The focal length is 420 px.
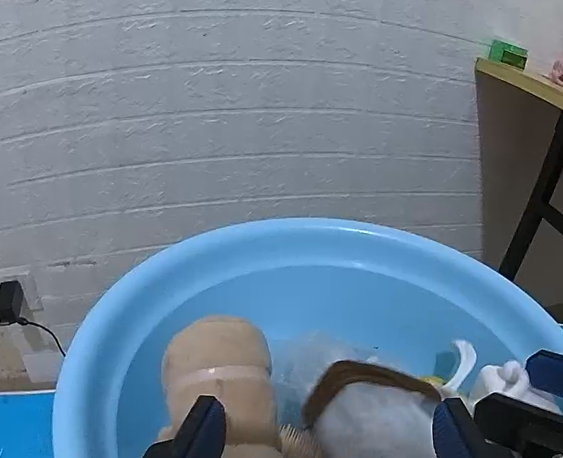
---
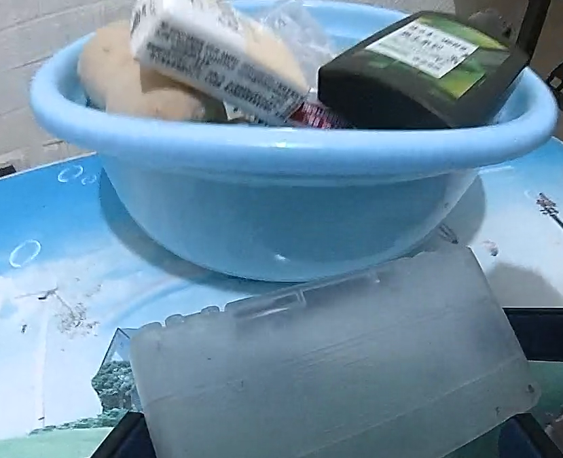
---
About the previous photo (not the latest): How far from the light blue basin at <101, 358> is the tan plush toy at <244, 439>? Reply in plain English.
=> The 3D distance between the tan plush toy at <244, 439> and the light blue basin at <101, 358> comes to 8.4 centimeters.
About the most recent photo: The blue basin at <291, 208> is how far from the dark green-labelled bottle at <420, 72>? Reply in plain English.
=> Going straight from the dark green-labelled bottle at <420, 72> to the blue basin at <291, 208> covers 7.0 centimeters.
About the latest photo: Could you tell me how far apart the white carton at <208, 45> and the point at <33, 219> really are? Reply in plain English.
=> The actual distance between the white carton at <208, 45> and the point at <33, 219> is close to 18.4 centimeters.
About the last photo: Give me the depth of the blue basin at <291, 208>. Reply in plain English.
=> The depth of the blue basin at <291, 208> is 13.8 centimeters.
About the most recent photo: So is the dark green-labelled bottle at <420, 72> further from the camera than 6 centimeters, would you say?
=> yes
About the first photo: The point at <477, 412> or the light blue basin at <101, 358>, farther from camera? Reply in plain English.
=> Of the point at <477, 412> and the light blue basin at <101, 358>, the one farther from the camera is the light blue basin at <101, 358>.
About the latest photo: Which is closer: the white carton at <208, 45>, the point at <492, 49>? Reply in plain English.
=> Between the white carton at <208, 45> and the point at <492, 49>, the one more in the foreground is the white carton at <208, 45>.
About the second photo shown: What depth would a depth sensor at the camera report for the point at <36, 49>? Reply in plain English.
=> The point at <36, 49> lies at roughly 56.7 centimeters from the camera.
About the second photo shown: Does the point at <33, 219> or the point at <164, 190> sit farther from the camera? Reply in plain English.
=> When the point at <33, 219> and the point at <164, 190> are compared by camera distance, the farther is the point at <33, 219>.
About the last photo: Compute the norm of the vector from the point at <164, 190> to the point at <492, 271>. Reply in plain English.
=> A string stretched from the point at <164, 190> to the point at <492, 271> would measure 17.0 centimeters.
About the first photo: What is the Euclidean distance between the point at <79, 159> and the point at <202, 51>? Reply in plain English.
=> In the real scene, the point at <79, 159> and the point at <202, 51> are separated by 24.3 centimeters, point to point.
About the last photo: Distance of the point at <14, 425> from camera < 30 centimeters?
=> yes
